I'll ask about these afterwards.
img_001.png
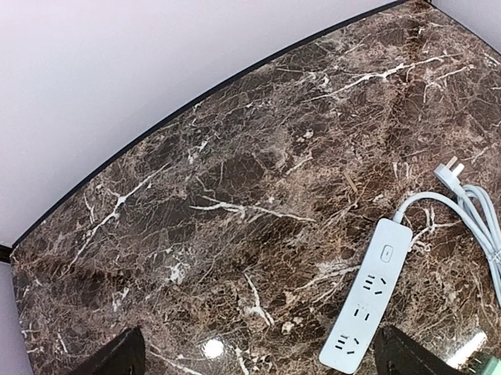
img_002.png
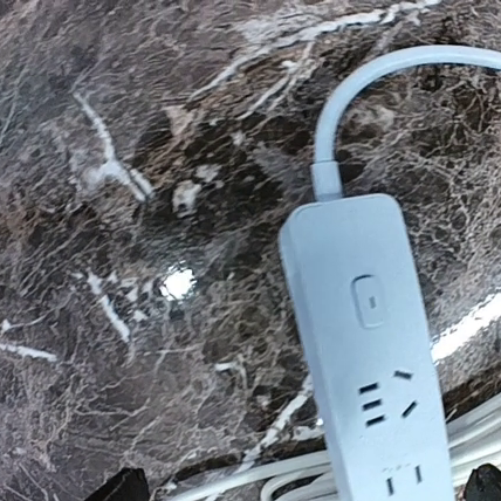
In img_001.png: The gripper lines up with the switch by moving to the right.
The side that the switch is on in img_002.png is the right.
